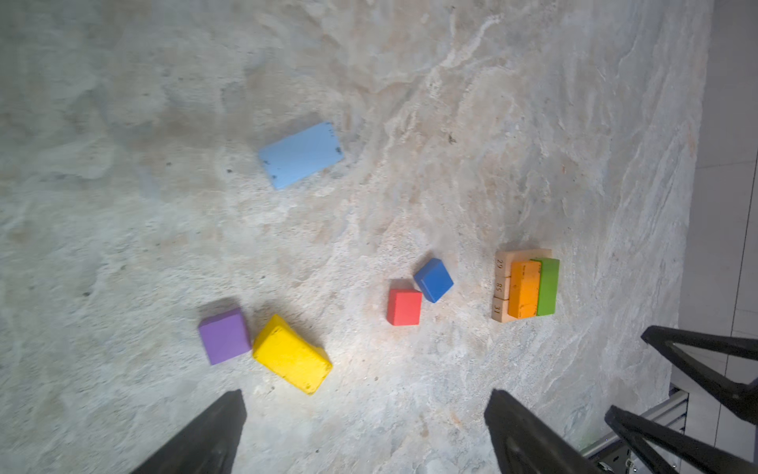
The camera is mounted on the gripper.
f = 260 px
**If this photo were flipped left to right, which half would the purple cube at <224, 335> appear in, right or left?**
Right

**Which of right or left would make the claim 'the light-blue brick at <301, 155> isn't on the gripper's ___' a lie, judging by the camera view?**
Left

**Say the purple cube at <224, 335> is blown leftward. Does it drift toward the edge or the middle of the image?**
The edge

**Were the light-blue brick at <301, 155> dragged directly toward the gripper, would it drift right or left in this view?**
Right

